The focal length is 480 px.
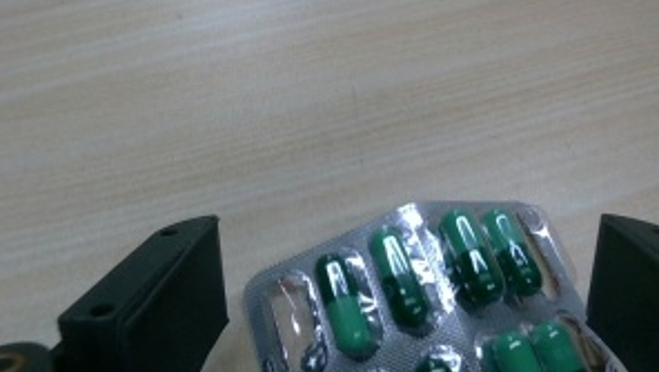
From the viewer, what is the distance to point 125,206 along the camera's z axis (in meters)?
0.13

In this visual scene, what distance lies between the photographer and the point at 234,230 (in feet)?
0.40

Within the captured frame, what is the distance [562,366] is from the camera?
9.0 centimetres

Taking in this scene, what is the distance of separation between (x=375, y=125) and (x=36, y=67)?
0.10m

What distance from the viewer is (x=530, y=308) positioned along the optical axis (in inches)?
4.02

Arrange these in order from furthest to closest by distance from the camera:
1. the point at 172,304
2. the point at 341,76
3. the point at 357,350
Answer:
the point at 341,76 > the point at 357,350 > the point at 172,304

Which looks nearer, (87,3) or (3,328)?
(3,328)

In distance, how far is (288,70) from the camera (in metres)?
0.15

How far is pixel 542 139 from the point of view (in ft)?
0.44

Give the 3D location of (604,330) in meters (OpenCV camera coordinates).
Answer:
(0.051, 0.027, 0.083)

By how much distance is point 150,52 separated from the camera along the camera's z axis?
0.15m

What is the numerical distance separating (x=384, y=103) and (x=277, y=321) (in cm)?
7.1

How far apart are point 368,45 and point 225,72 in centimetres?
4.4

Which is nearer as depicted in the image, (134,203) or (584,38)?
(134,203)

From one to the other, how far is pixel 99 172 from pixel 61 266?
2.6 cm

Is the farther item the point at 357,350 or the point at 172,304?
the point at 357,350

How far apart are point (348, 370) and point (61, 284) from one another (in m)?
0.07

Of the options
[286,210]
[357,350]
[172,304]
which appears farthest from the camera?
[286,210]

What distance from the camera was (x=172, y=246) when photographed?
0.262ft

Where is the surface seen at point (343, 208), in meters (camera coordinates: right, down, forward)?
(0.004, 0.006, 0.125)

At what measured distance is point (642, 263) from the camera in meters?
0.07

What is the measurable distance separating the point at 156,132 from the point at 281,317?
0.217 ft

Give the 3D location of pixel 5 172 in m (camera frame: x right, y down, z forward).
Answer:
(-0.083, -0.003, 0.131)
